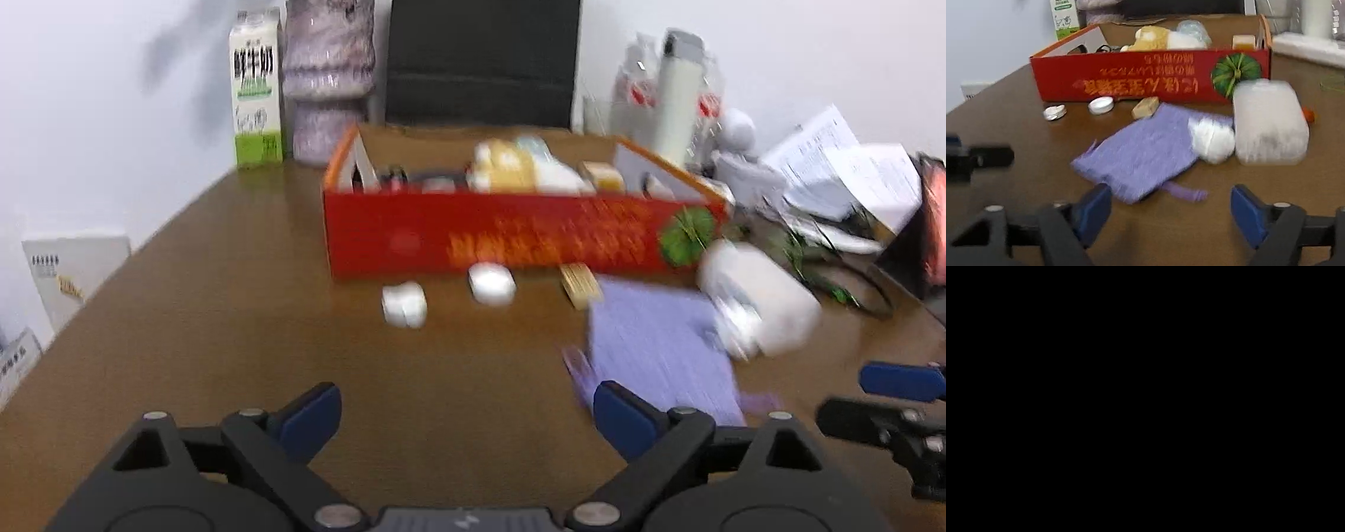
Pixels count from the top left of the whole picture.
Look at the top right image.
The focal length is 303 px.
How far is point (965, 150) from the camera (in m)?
0.159
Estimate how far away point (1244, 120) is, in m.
0.264
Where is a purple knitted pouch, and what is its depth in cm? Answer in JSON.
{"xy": [1145, 150], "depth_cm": 28.9}
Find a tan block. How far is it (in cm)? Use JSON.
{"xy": [1146, 107], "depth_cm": 35.1}
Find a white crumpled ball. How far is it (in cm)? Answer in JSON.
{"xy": [1212, 138], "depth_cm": 26.5}
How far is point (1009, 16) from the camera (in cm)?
90.8
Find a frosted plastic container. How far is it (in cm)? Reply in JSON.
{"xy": [1269, 122], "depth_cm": 25.1}
